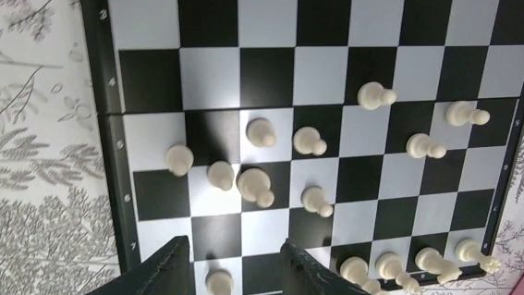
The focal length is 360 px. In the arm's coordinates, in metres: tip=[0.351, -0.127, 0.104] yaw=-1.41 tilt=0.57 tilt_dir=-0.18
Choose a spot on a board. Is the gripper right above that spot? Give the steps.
Board: pixel (310, 84)
Where the gripper would land: (208, 190)
Gap right in the picture ≈ 0.060 m
Gap up in the picture ≈ 0.062 m
Picture right, in the arm's axes = (cos(yaw), sin(yaw)) = (cos(-1.41), sin(-1.41)) = (0.160, -0.987)
Picture up, in the arm's axes = (-sin(yaw), cos(yaw)) = (0.987, 0.160)
Move = gap right · picture right + gap up · picture up = 0.060 · (0.160, -0.987) + 0.062 · (0.987, 0.160) = (0.071, -0.049) m
New position = tip + move = (0.351, -0.127) + (0.071, -0.049) = (0.422, -0.176) m
Length of the move = √(0.071² + (-0.049)²) = 0.086 m
Lined up (within 0.02 m)? 0.086 ≥ 0.02, so no
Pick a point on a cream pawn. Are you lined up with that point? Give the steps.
Cream pawn: pixel (218, 288)
Where the gripper would land: (208, 190)
Gap right in the picture ≈ 0.004 m
Gap up in the picture ≈ -0.063 m
Picture right, in the arm's axes = (cos(yaw), sin(yaw)) = (cos(-1.41), sin(-1.41)) = (0.160, -0.987)
Picture up, in the arm's axes = (-sin(yaw), cos(yaw)) = (0.987, 0.160)
Move = gap right · picture right + gap up · picture up = 0.004 · (0.160, -0.987) + (-0.063) · (0.987, 0.160) = (-0.062, -0.014) m
New position = tip + move = (0.351, -0.127) + (-0.062, -0.014) = (0.289, -0.141) m
Length of the move = √((-0.062)² + (-0.014)²) = 0.064 m
Lined up (within 0.02 m)? 0.064 ≥ 0.02, so no
